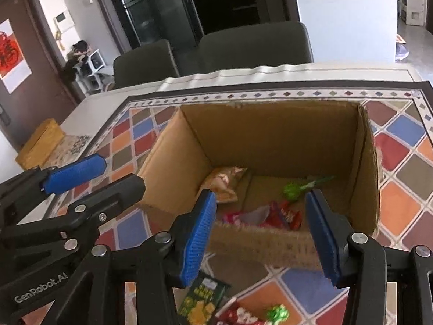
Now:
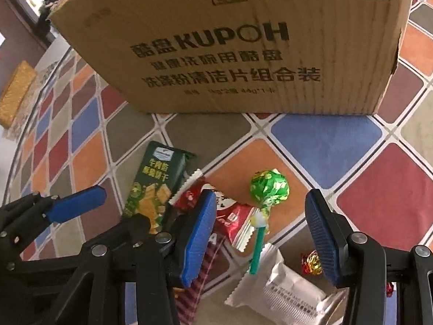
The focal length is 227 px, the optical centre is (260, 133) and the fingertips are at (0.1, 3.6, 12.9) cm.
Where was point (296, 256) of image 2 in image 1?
out of view
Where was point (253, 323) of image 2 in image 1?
out of view
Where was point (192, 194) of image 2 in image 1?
[231, 312]
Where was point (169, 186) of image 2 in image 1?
[214, 304]
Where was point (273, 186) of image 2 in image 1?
[280, 314]
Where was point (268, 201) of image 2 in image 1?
[276, 322]
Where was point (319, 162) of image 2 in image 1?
[308, 300]
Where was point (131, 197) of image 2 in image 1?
[184, 304]
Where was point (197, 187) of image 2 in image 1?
[234, 307]
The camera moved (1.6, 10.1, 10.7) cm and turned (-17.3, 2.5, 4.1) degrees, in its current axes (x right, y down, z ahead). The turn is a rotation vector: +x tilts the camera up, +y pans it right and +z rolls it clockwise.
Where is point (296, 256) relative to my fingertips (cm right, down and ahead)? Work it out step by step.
Match in image 1: out of view, so can't triangulate
Depth ≈ 13.2 cm
Right of the camera ≈ 2.4 cm
Down from the camera ≈ 8.1 cm
From the fingertips = (right, down, depth) − fingertips = (2.4, 8.1, 13.2) − (0.1, 3.6, 12.9) = (2.3, 4.5, 0.3) cm
Between the fingers? no
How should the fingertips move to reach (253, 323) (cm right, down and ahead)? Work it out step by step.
Match in image 1: out of view, so can't triangulate
Depth ≈ 11.4 cm
Right of the camera ≈ -0.4 cm
Down from the camera ≈ 13.0 cm
From the fingertips = (right, down, depth) − fingertips = (-0.4, 13.0, 11.4) − (0.1, 3.6, 12.9) = (-0.5, 9.4, -1.5) cm
Between the fingers? no
